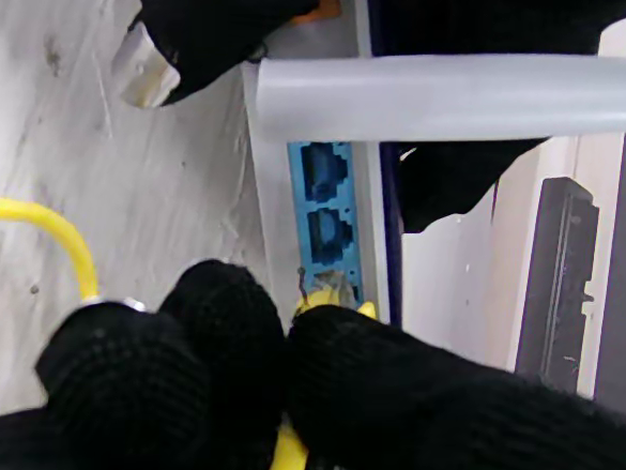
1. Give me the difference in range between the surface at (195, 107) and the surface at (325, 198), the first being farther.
Roughly 2.3 inches.
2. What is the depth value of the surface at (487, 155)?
Somewhere near 5.9 inches.
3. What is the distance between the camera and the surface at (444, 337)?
It's roughly 16.9 inches from the lens.
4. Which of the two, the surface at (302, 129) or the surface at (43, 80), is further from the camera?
The surface at (43, 80) is further.
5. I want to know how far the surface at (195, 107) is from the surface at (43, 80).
2.3 inches
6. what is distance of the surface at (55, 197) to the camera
About 5.5 inches from the camera.
